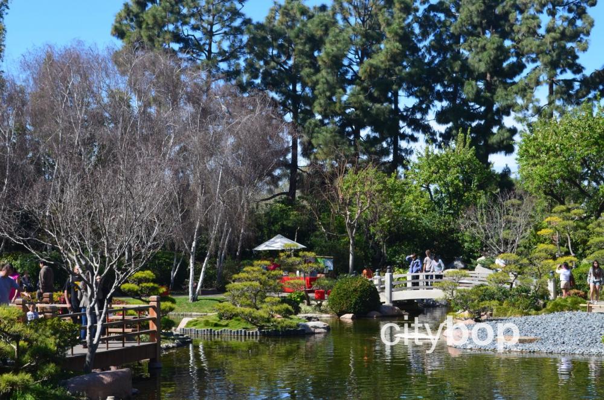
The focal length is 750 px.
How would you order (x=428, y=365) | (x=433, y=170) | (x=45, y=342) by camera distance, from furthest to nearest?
1. (x=433, y=170)
2. (x=428, y=365)
3. (x=45, y=342)

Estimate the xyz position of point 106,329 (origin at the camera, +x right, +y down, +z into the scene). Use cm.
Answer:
(-363, 241, 1391)

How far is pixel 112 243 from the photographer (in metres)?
12.9

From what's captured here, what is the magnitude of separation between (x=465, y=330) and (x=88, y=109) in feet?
63.8

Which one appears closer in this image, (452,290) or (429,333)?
(429,333)

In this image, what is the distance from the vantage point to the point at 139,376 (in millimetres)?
14023

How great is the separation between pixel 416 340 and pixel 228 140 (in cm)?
1381

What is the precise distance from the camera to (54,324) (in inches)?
426

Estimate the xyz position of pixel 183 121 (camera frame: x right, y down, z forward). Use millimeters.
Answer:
(-4832, -3209, 30484)

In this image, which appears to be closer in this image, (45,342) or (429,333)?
(45,342)

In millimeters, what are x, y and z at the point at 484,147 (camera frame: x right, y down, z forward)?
(10058, -2876, 41219)

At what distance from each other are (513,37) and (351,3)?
9671mm

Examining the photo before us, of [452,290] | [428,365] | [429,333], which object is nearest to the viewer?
[428,365]

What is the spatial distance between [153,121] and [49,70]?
15.9 ft

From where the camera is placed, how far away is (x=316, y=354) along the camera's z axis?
54.6ft

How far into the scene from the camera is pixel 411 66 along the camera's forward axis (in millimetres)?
41625

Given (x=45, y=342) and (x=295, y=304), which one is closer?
(x=45, y=342)

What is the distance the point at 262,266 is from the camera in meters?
27.4

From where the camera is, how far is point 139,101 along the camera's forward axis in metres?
32.0

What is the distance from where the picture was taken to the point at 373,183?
120 ft

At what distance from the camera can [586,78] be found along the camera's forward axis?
40688mm

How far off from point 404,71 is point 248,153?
13433 mm

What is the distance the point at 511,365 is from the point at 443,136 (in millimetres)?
29607
